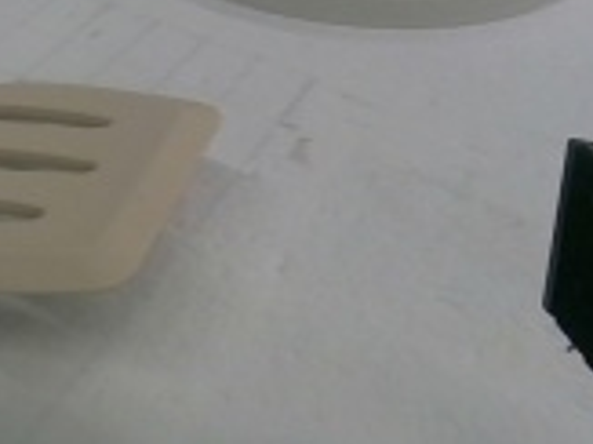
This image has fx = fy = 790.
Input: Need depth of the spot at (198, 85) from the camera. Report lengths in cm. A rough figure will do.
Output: 24 cm
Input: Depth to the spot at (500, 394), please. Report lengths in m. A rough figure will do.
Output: 0.18 m
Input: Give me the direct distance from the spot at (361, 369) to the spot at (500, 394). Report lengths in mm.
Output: 29 mm
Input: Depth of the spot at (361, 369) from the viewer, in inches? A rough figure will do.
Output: 7 in
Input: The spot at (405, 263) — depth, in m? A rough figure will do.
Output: 0.20 m
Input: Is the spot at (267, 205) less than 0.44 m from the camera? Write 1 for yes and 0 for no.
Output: 1
